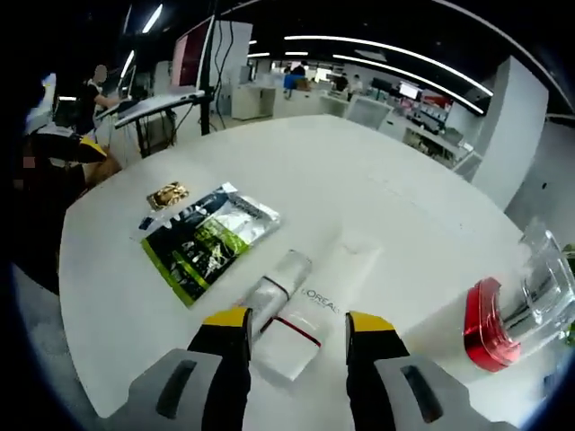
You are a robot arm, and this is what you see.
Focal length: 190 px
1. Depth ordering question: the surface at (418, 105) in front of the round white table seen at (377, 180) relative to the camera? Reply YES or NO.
NO
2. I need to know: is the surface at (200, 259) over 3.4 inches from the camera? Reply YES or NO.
YES
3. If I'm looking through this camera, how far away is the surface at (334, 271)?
~0.181 meters
